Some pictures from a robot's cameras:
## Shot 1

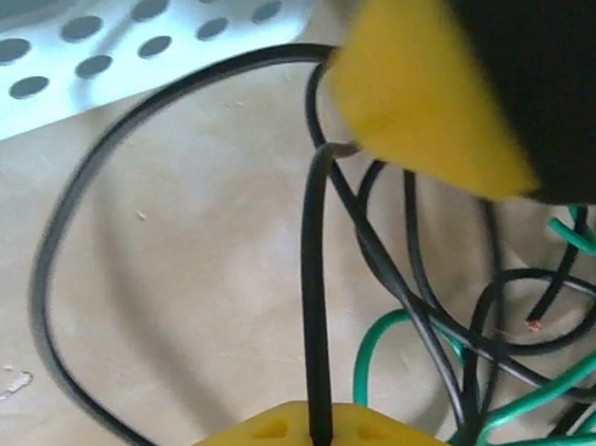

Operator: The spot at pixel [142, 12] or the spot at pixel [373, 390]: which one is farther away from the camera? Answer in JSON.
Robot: {"result": "spot at pixel [373, 390]"}
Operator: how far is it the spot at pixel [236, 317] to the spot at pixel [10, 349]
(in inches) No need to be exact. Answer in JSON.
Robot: {"result_in": 2}
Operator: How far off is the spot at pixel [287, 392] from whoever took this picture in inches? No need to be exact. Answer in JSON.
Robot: {"result_in": 5}
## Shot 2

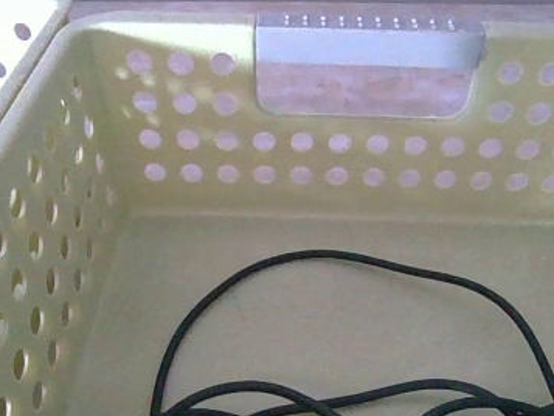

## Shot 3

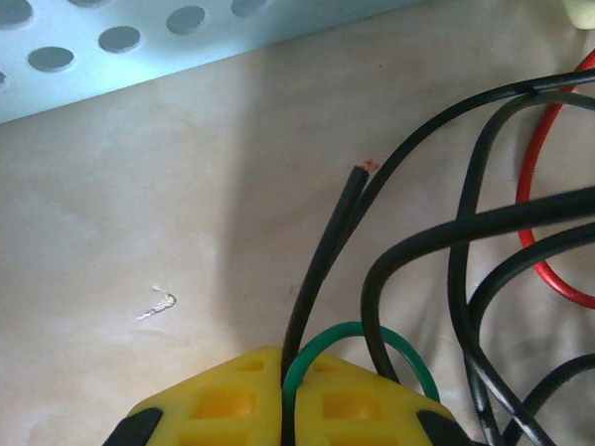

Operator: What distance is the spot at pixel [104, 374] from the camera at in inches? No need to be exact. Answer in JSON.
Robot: {"result_in": 4}
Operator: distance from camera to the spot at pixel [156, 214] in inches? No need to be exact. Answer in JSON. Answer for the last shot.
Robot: {"result_in": 4}
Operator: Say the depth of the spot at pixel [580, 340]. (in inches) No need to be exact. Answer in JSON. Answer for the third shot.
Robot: {"result_in": 4}
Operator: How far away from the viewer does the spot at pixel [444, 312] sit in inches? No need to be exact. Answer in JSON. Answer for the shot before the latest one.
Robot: {"result_in": 9}
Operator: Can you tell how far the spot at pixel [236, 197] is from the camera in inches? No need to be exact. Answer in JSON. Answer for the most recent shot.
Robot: {"result_in": 4}
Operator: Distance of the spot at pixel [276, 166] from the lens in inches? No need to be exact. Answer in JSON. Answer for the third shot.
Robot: {"result_in": 4}
